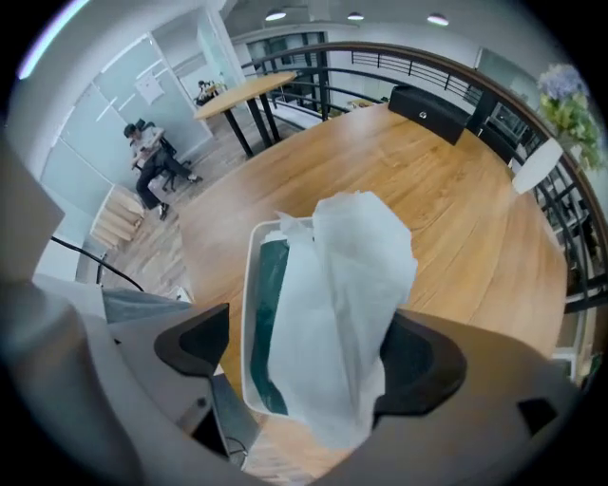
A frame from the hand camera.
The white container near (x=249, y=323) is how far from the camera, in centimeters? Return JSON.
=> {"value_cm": 15.2}
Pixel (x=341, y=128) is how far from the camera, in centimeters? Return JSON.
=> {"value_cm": 33.3}
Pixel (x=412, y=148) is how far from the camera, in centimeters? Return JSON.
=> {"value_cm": 26.7}
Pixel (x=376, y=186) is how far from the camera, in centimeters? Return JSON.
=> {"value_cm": 24.4}
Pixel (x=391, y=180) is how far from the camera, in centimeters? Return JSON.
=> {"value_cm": 24.3}
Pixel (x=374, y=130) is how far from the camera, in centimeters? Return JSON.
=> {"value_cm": 31.1}
